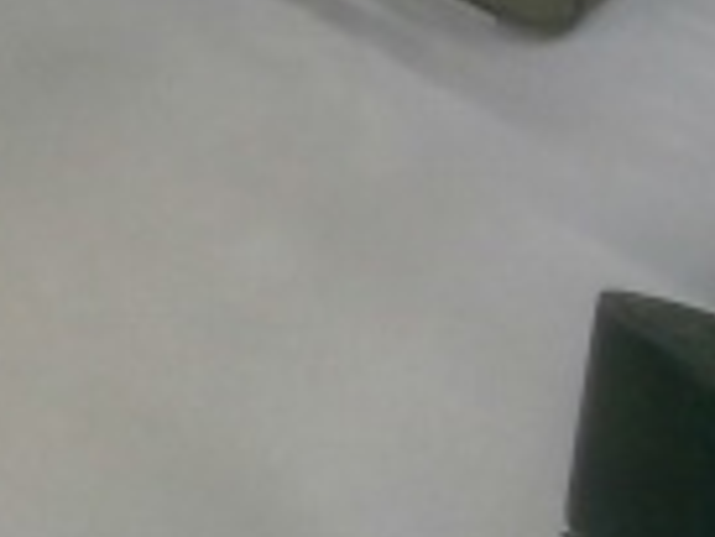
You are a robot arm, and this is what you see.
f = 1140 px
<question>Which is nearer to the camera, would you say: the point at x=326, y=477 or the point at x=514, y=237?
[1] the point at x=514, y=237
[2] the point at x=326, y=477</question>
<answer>2</answer>
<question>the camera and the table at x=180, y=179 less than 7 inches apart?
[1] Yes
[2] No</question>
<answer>2</answer>
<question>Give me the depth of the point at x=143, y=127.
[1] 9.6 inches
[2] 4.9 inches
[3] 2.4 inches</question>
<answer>1</answer>
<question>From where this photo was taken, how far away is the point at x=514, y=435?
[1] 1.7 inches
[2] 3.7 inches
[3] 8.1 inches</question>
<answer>3</answer>
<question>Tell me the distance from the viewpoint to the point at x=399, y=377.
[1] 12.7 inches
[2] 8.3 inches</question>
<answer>2</answer>
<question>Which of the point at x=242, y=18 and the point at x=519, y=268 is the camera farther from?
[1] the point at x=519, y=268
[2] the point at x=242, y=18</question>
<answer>2</answer>
